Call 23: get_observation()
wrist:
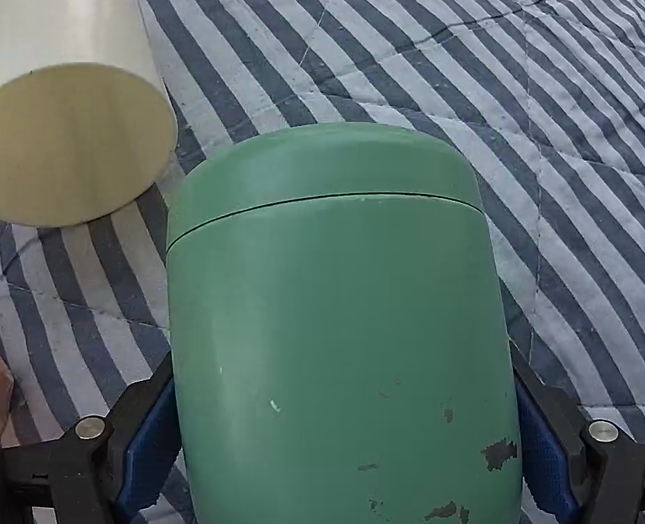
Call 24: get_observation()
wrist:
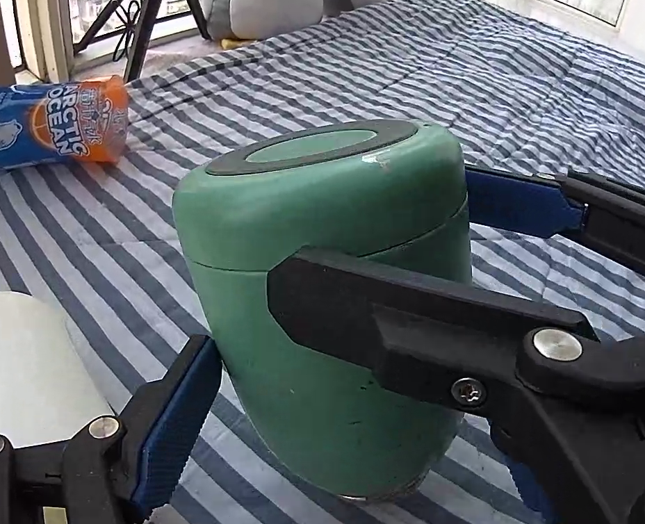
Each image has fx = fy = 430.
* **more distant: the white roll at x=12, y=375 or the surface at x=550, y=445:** The white roll at x=12, y=375.
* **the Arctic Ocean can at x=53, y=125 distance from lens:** 25.1 cm.
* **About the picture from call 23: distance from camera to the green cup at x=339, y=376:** 7.3 cm.
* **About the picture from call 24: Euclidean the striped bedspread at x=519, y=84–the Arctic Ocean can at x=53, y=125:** 51.9 cm.
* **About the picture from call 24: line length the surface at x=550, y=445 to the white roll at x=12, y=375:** 14.9 cm.
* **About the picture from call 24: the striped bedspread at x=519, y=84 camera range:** 47.6 cm.
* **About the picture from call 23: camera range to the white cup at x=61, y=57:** 8.4 cm.
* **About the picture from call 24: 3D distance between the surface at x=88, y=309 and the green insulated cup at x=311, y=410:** 17.0 cm.
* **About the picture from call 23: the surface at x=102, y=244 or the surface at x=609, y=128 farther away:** The surface at x=609, y=128.
